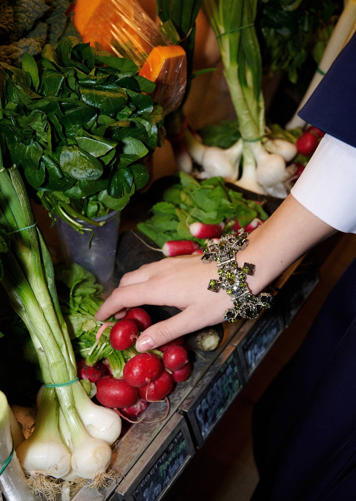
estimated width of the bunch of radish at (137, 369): 115 mm
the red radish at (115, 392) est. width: 31 mm
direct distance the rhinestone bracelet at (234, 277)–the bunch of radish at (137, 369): 145 mm
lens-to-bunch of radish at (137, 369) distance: 622 mm
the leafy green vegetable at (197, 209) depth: 834 mm
